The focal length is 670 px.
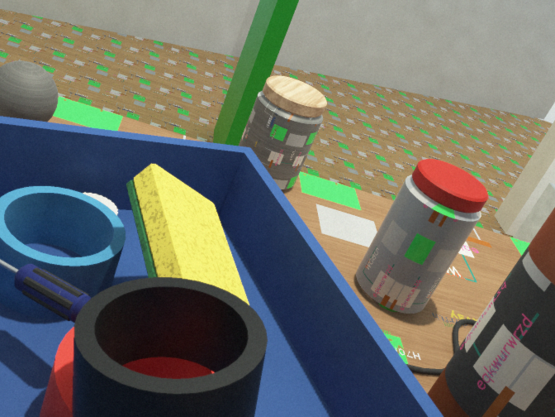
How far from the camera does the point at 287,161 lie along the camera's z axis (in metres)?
0.710

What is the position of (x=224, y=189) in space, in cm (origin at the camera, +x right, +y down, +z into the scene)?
(-5.0, -1.8, 62.5)

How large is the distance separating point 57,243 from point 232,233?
16.7 centimetres

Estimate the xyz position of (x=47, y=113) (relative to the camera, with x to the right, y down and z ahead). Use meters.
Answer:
(-0.220, -0.091, 0.628)

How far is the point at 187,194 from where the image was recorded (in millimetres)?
471

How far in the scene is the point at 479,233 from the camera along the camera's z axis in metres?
0.840

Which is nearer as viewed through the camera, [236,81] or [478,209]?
[478,209]

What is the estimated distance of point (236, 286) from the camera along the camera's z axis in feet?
1.467

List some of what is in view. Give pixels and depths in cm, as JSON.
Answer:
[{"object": "jar", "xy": [284, 127], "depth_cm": 68.7}, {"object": "ball", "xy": [22, 92], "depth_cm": 60.4}]

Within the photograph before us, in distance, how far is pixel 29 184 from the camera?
537 millimetres

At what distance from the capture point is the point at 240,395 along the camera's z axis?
30.8cm

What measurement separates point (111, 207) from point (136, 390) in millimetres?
279

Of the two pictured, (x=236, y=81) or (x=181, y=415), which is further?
(x=236, y=81)

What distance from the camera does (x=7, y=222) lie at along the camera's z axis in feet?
1.538

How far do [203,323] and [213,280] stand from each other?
0.055m

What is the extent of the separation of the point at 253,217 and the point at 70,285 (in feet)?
0.726

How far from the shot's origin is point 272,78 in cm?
70.9

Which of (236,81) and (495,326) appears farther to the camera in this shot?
(236,81)
